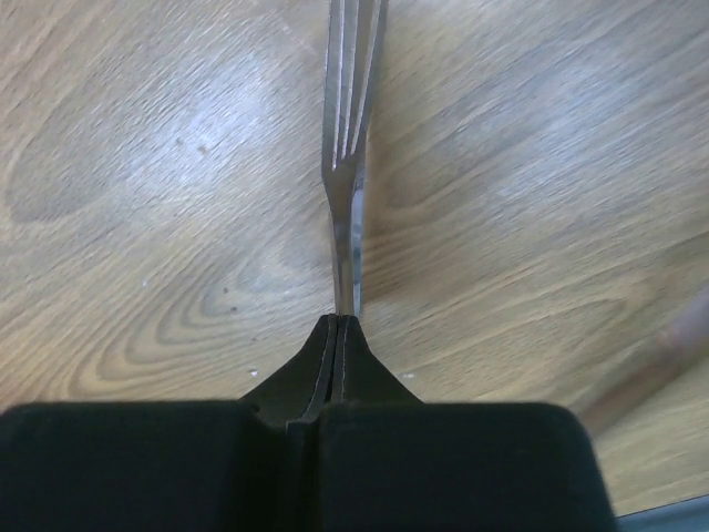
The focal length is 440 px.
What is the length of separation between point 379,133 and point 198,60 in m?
0.057

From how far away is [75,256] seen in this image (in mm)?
163

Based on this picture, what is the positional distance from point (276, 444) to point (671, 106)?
138 millimetres

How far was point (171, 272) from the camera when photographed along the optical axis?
163 mm

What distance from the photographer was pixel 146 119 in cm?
13.6

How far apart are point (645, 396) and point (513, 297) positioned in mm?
72

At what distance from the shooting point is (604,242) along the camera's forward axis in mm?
141

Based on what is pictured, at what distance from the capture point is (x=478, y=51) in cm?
11.9

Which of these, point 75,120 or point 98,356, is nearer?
point 75,120

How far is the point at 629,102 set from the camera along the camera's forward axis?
12.1cm

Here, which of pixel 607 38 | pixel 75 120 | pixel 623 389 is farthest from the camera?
pixel 623 389

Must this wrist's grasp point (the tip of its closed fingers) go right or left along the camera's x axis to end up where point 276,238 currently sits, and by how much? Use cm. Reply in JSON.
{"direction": "left", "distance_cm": 2.2}

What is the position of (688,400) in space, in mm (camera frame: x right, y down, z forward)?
(129, 52, 168)

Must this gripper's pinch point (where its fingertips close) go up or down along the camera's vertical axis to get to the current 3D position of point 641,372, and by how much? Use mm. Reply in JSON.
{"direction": "down", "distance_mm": 20}

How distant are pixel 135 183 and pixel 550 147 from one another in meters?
0.134

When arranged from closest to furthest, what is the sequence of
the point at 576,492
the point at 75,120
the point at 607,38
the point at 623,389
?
1. the point at 576,492
2. the point at 607,38
3. the point at 75,120
4. the point at 623,389

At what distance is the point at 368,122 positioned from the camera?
130 mm

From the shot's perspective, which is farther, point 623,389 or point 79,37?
point 623,389

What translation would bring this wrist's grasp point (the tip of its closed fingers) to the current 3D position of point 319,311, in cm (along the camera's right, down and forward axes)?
(-0.8, -0.3, 1.6)

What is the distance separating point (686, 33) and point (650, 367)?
0.372ft

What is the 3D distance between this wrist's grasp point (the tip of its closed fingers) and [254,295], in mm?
37

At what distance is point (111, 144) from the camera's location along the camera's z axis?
0.464 feet

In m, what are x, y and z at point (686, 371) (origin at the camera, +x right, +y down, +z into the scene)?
(0.124, 0.039, 0.162)

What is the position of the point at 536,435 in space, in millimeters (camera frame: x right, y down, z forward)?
(13, 12, 32)

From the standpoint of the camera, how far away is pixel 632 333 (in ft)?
0.512

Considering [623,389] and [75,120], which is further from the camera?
[623,389]

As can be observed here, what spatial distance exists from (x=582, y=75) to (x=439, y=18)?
4.3cm
